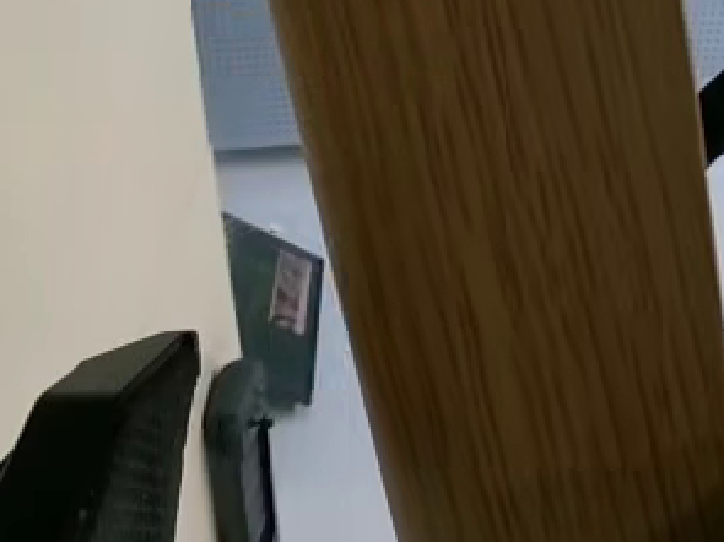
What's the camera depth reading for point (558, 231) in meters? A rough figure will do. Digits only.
0.08
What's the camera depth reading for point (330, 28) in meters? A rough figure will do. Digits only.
0.08
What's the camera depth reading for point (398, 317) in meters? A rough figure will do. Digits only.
0.08
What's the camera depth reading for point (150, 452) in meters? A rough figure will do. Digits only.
0.09
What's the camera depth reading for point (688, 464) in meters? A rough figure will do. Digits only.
0.08
